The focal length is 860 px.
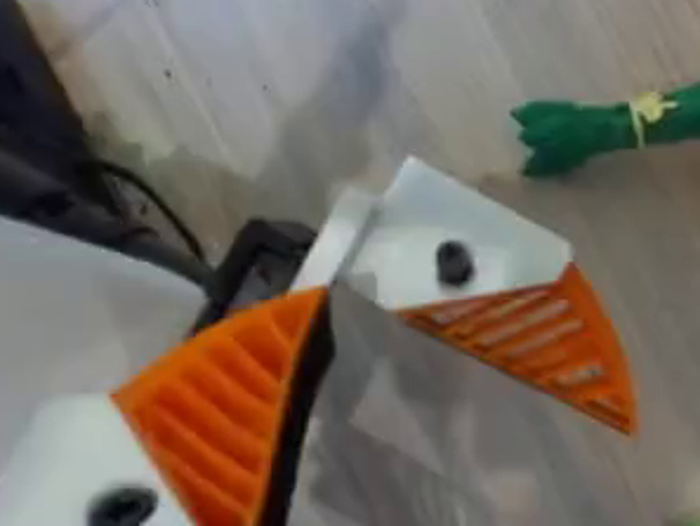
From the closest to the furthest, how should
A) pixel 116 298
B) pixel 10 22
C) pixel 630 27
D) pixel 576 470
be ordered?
pixel 116 298 < pixel 630 27 < pixel 576 470 < pixel 10 22

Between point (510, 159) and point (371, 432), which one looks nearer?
point (510, 159)

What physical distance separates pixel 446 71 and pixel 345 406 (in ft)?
0.557

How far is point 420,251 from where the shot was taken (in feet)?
0.748

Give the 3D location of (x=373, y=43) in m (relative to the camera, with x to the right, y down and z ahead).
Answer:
(0.012, -0.103, 0.409)

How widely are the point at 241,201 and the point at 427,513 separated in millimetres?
178

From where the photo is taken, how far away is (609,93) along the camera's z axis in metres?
0.383

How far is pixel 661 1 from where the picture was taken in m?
0.373

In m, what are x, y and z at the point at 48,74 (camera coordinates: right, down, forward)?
(-0.139, -0.089, 0.441)

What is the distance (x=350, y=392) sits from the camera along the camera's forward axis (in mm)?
431

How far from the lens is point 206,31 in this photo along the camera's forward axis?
0.430 metres

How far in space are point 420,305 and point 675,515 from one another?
9.47 inches

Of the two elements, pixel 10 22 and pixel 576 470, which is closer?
pixel 576 470

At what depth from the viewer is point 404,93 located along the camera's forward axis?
408 mm

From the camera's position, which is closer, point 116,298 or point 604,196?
point 116,298

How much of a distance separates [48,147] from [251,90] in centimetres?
9.5

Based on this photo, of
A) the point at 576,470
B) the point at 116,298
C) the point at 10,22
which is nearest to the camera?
the point at 116,298

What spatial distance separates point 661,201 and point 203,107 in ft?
0.729

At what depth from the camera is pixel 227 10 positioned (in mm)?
426

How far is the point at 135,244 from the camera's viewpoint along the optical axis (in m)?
0.247

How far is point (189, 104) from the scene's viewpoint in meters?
0.436

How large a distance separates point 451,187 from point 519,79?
187mm

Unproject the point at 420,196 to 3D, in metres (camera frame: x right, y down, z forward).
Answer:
(0.019, -0.017, 0.228)
